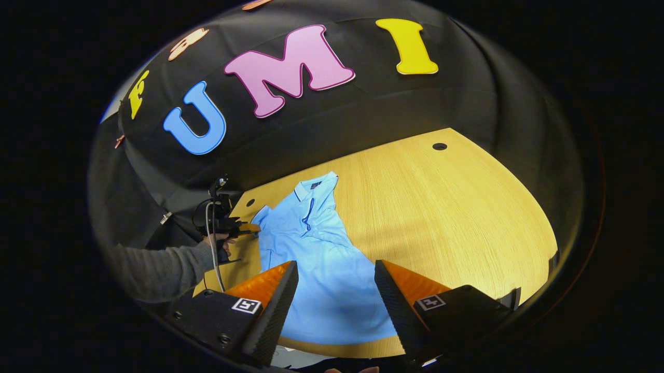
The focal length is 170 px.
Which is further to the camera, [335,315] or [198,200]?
[198,200]

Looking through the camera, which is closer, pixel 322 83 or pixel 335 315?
pixel 335 315

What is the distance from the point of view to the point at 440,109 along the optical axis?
0.479 m

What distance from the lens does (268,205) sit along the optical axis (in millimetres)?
620

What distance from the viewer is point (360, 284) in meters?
0.262

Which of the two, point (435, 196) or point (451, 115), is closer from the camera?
point (435, 196)

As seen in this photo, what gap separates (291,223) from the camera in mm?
496

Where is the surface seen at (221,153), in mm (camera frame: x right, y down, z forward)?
(-471, -183, 578)

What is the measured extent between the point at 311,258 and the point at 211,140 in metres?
0.613

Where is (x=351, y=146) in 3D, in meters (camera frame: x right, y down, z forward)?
(0.078, -0.198, 0.633)

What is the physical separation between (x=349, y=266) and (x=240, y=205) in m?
0.649

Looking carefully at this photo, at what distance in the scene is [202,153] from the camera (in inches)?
20.99

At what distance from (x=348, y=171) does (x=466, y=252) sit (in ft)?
1.510

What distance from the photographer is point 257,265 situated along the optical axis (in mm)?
409

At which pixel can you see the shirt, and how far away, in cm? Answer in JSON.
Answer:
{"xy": [311, 243], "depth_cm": 38.2}

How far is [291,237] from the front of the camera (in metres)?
0.439

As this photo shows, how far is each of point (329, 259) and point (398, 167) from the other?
0.364 m

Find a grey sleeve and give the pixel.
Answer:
(161,264)

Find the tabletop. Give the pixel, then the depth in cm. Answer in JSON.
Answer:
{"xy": [457, 207], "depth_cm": 29.5}

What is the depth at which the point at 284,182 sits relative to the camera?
2.331 ft
